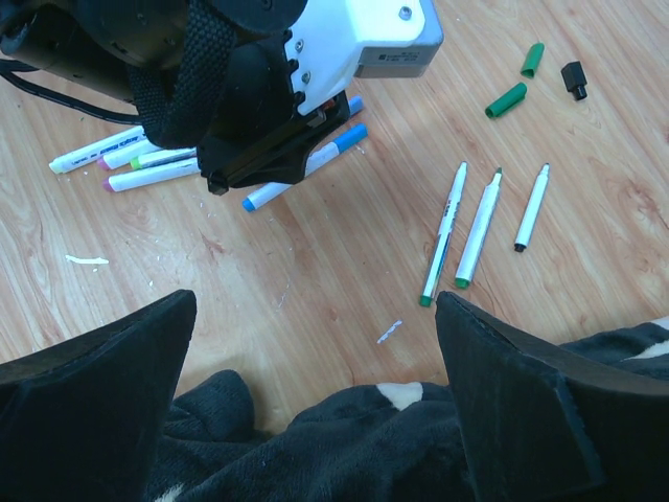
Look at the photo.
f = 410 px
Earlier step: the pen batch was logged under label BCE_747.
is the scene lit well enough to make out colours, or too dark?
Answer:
Well lit, colours are clear
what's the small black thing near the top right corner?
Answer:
A black marker cap
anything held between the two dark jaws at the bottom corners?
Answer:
No, nothing held
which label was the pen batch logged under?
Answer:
The pen batch was logged under BCE_747.
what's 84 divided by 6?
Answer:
84 divided by 6 is 14.
If you want to line up with the dark blanket at (345,439), is it a left or a right move?
Answer:
right
